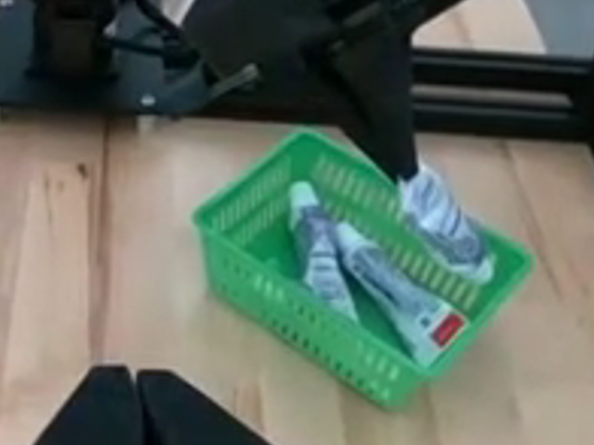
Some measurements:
Tell me the distance between pixel <410, 313> and pixel <540, 334>. Give it in m.
Estimated: 0.087 m.
What's the range from the camera to pixel <528, 422> (m)?
It's 0.563 m away.
Is the gap between the camera and pixel <68, 49> smaller than 1 m? True or false?
true
Depth reading at pixel <410, 313> (m)?
Roughly 0.570 m from the viewpoint.
